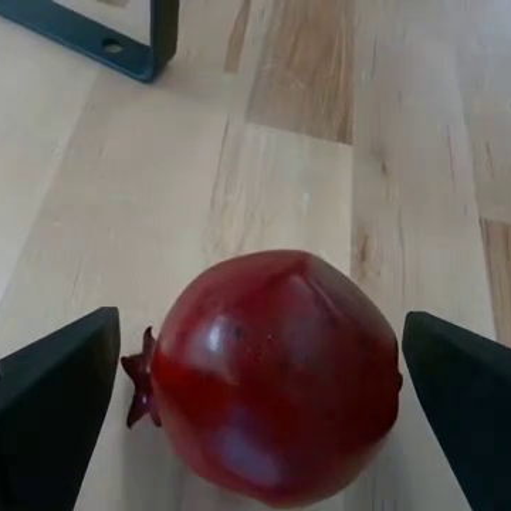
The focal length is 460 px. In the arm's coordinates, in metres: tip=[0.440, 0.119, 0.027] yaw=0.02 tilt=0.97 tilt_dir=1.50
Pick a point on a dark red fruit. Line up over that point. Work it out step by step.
Dark red fruit: pixel (273, 376)
Where the gripper would land: (266, 339)
Error right in the picture ~ -0.005 m
Error up in the picture ~ -0.021 m
Picture right, in the arm's axes = (cos(yaw), sin(yaw)) = (cos(0.02), sin(0.02)) = (1.000, 0.020)
Picture up, in the arm's axes = (-sin(yaw), cos(yaw)) = (-0.020, 1.000)
Move = error right * picture right + error up * picture up = -0.005 * (1.000, 0.020) + (-0.021) * (-0.020, 1.000) = (-0.005, -0.021) m
New position = tip + move = (0.440, 0.119) + (-0.005, -0.021) = (0.435, 0.098) m
Distance to move = sqrt((-0.005)**2 + (-0.021)**2) = 0.022 m
Lined up to begin with (within 0.02 m)? 0.022 >= 0.02, so no
